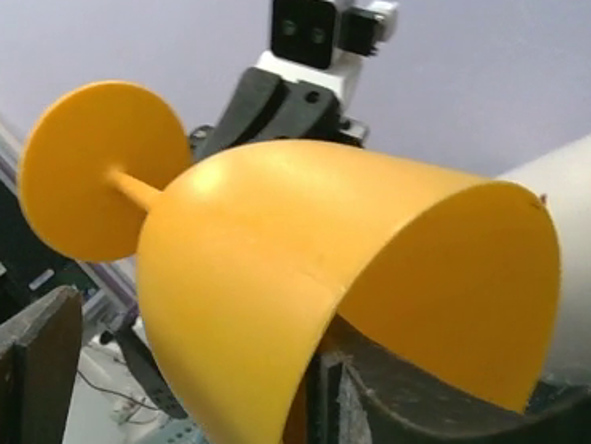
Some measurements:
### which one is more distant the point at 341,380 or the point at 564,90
the point at 564,90

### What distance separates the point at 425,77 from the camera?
77.6 centimetres

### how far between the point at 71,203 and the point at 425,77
48.6 centimetres

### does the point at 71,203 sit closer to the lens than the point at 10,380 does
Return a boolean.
false

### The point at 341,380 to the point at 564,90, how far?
75.3 centimetres

